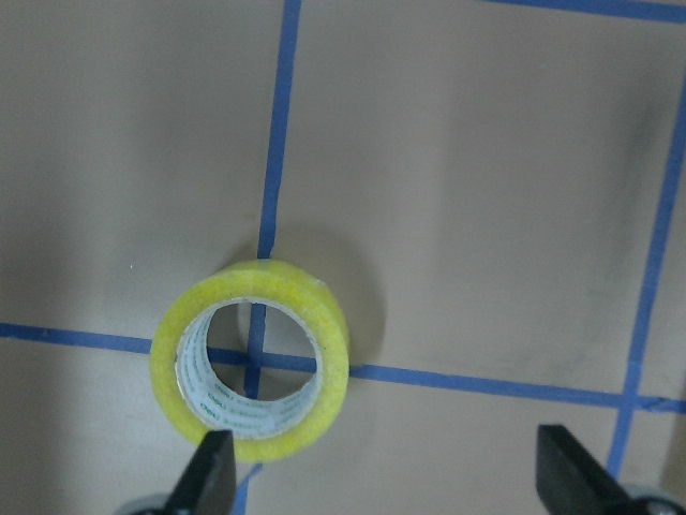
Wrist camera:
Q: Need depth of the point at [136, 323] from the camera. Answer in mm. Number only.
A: 322
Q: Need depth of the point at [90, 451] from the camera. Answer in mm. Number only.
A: 336
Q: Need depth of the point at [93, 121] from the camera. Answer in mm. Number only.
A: 304
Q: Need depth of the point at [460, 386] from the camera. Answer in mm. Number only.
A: 321
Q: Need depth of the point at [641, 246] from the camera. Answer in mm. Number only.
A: 306
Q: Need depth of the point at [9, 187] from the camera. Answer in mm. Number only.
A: 311
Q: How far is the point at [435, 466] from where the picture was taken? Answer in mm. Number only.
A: 329
